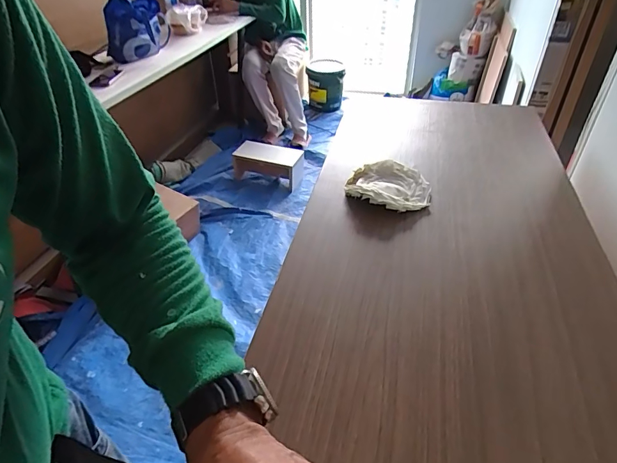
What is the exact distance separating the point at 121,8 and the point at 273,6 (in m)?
1.069

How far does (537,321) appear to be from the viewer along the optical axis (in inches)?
24.43

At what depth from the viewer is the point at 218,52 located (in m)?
2.590

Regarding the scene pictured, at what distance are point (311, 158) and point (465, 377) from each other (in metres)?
2.071

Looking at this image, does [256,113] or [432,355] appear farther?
[256,113]

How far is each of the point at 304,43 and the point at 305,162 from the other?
76.0cm

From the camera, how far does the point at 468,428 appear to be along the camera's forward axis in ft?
1.657

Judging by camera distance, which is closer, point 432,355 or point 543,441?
point 543,441

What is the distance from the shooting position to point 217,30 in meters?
2.081

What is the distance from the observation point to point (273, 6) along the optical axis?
2419 millimetres

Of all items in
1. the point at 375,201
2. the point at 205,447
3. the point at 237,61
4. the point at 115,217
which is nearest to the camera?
the point at 205,447

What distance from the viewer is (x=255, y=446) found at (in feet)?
0.861

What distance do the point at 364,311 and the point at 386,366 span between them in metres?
0.105

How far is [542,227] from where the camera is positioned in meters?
0.806

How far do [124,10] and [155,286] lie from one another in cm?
166.8

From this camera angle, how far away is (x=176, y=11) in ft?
6.535

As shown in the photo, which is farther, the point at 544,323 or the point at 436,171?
the point at 436,171

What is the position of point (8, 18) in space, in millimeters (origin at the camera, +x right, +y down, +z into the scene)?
(-160, -114, 220)

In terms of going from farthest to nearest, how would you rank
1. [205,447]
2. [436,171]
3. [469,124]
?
[469,124] > [436,171] > [205,447]

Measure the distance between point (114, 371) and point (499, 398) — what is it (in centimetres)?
136.0

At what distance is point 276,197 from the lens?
226.0cm

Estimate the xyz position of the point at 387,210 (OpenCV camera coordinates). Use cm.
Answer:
(15.9, -4.3, 83.6)

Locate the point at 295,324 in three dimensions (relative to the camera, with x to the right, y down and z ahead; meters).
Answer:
(-0.021, 0.145, 0.645)
